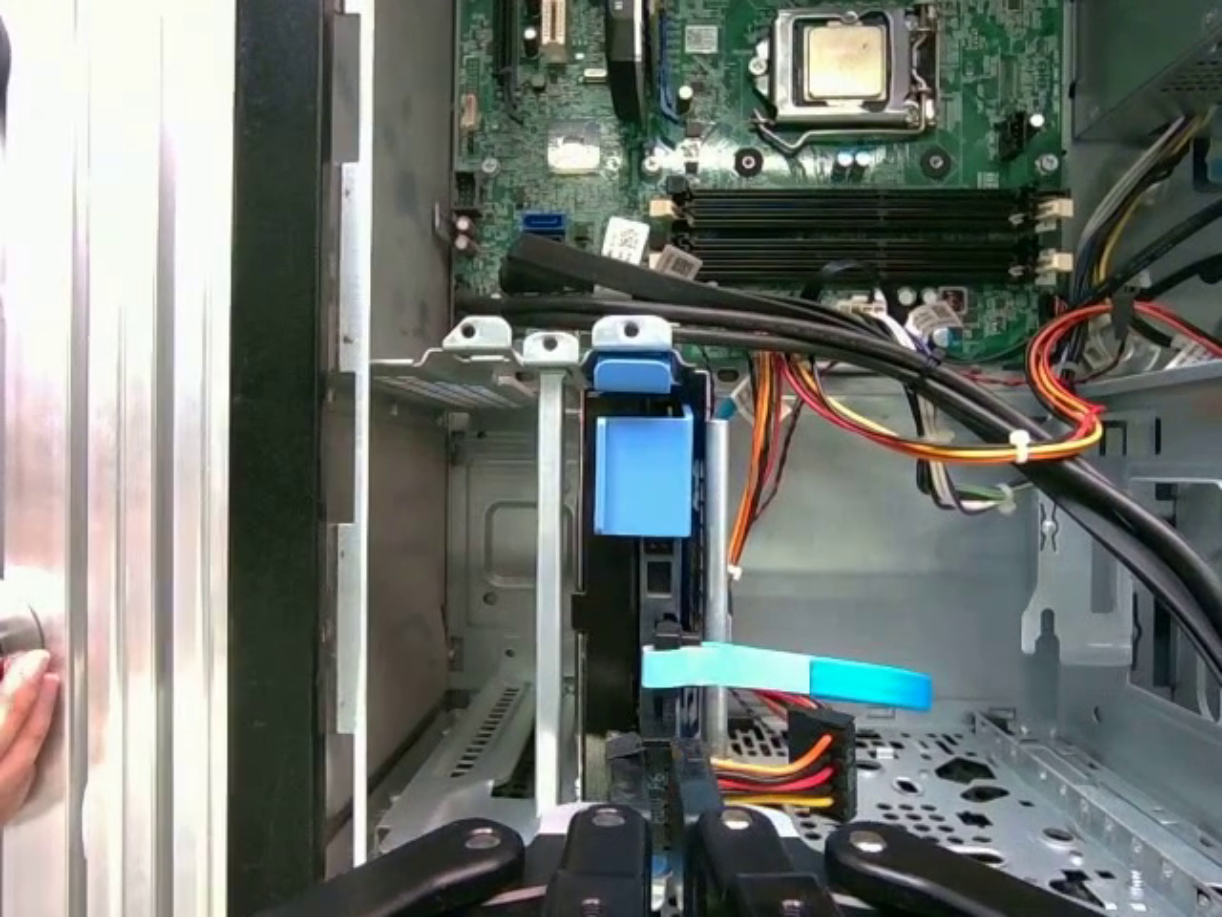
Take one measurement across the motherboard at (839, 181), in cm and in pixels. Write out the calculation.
Physical size ≈ 24.5 cm
Edge pixels: (455, 181), (1060, 181)
Size in pixels = 1060 − 455 = 605 px
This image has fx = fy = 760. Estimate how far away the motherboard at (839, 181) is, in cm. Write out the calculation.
Depth = focal length × physical size ÷ size in pixels = 760 × 24.5 ÷ 605 = 30.8 cm
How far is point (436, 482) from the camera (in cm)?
30.5
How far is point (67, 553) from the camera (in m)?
0.34
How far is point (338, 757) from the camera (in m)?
0.16
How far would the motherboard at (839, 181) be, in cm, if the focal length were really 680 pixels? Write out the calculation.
Depth = focal length × physical size ÷ size in pixels = 680 × 24.5 ÷ 605 = 27.5 cm
